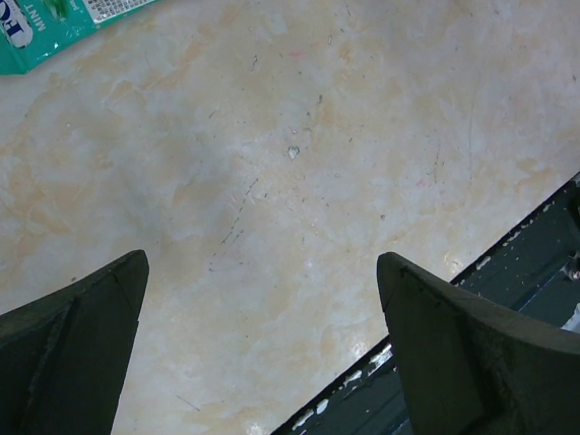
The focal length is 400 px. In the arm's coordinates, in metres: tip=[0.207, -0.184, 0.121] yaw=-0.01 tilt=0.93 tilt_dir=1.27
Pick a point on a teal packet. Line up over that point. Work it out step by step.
Teal packet: pixel (31, 8)
Spot straight below the gripper: (204, 242)
Gap right in the picture ~ -0.091 m
Gap up in the picture ~ 0.118 m
Picture right, in the arm's axes = (cos(yaw), sin(yaw)) = (cos(-0.01), sin(-0.01)) = (1.000, -0.010)
Picture up, in the arm's axes = (-sin(yaw), cos(yaw)) = (0.010, 1.000)
Move = gap right * picture right + gap up * picture up = -0.091 * (1.000, -0.010) + 0.118 * (0.010, 1.000) = (-0.090, 0.119) m
Goal = tip + move = (0.207, -0.184) + (-0.090, 0.119) = (0.117, -0.065) m
Distance to move = sqrt((-0.090)**2 + 0.119**2) = 0.149 m
Lined up already (within 0.02 m)? 0.149 >= 0.02, so no
